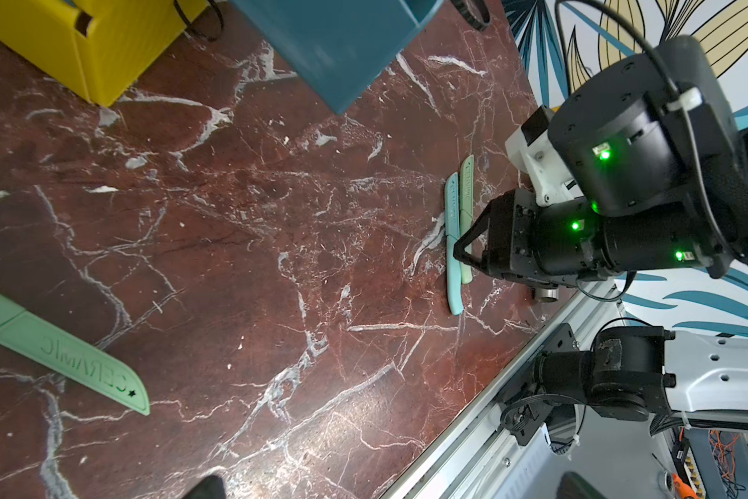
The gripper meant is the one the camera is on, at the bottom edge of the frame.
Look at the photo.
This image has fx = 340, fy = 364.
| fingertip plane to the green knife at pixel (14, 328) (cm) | 10 |
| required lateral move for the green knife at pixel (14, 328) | left |
